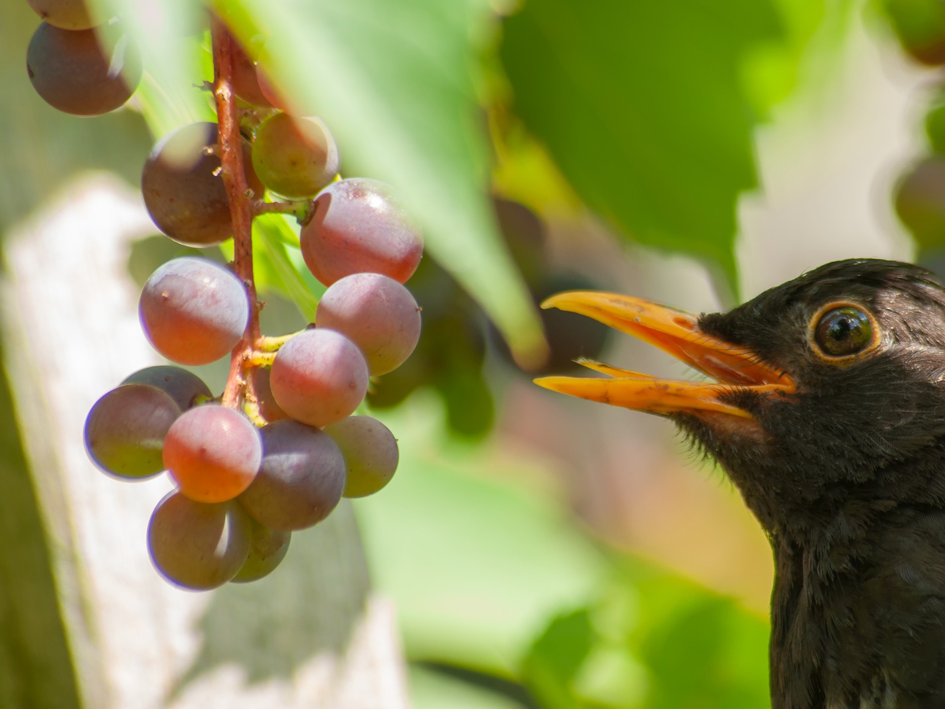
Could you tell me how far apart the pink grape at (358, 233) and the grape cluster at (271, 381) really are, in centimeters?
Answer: 2.0 centimeters
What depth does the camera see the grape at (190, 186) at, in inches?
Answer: 7.9 inches
